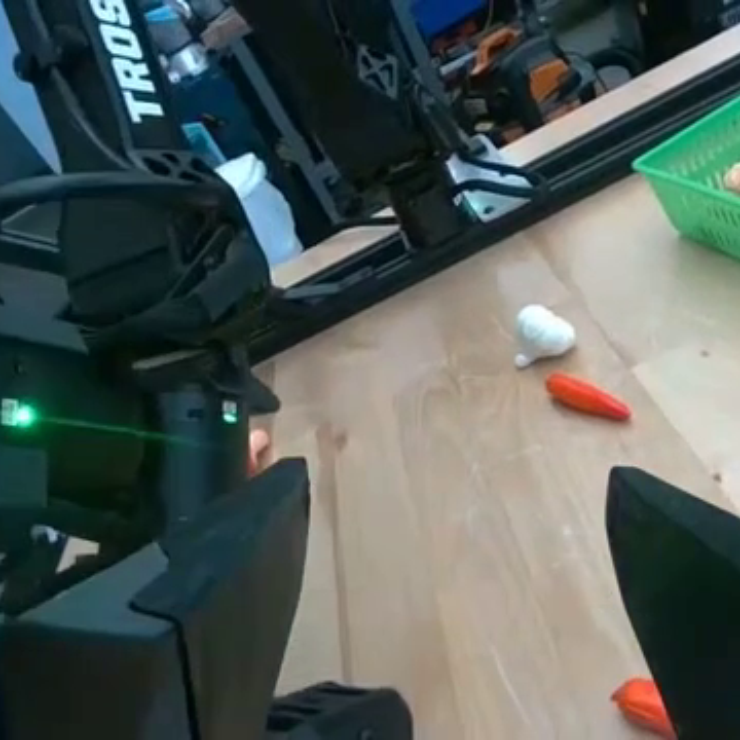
Operator: Which way should the end effector shift to line up with the white bulb, left or right?
Robot: right
Operator: Looking at this photo, what's the depth of the white bulb, in cm?
Robot: approx. 39.9 centimetres
